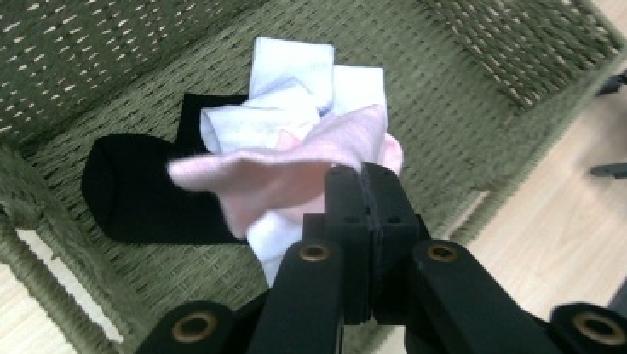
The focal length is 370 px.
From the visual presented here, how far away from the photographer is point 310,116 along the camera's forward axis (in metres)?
0.288

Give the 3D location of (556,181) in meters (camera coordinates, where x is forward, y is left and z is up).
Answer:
(0.365, -0.245, -0.004)

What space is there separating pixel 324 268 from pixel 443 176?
0.294m

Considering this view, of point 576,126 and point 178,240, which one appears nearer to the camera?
point 178,240

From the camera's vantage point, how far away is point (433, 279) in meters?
0.064

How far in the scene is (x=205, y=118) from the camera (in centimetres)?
28.7

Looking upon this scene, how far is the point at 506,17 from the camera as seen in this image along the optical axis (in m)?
0.315

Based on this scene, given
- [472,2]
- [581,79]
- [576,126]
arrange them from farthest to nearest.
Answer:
[576,126] > [472,2] > [581,79]

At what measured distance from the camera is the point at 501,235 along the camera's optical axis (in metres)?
0.341

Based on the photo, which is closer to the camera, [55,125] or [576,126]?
[55,125]

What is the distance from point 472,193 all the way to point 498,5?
0.176 meters

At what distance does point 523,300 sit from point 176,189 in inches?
12.45

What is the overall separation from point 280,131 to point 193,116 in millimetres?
72

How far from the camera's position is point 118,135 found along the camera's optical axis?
10.72 inches

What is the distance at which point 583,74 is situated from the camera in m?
0.287

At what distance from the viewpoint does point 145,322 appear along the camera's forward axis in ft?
0.777

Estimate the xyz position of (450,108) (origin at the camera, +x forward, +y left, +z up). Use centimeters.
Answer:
(35.3, -13.3, 6.7)

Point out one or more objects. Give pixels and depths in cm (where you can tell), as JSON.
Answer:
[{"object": "pink sock", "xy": [287, 174]}, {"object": "pale blue socks", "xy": [292, 80], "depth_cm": 29.8}]
